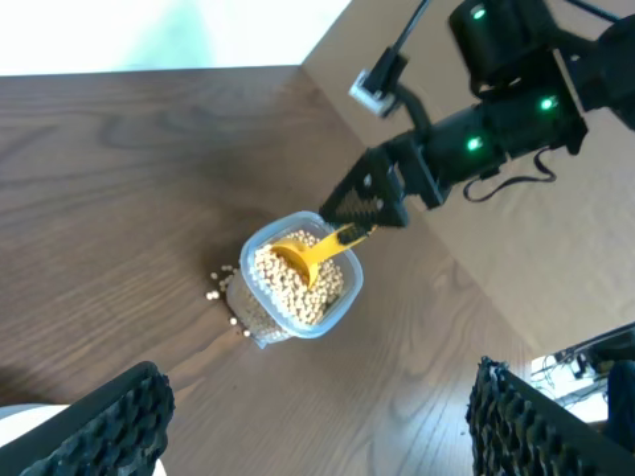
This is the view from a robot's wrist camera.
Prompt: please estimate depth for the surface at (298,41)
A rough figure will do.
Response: 800 mm

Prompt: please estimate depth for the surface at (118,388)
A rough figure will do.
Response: 80 mm

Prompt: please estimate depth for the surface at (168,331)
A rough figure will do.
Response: 391 mm

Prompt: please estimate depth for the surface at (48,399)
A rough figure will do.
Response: 302 mm

